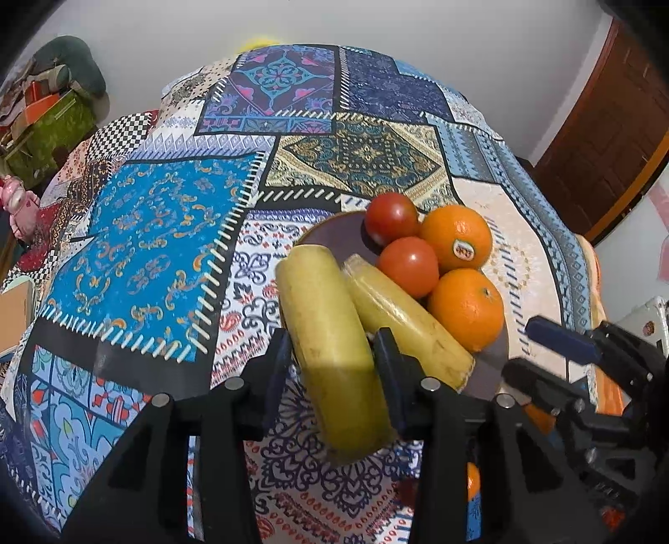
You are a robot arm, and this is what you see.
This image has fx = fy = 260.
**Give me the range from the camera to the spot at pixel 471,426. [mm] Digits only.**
59

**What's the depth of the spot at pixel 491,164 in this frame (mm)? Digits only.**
335

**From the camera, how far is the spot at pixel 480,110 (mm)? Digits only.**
1223

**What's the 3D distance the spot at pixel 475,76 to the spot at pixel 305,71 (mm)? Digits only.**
1340

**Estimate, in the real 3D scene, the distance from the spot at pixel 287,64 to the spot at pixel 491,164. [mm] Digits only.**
384

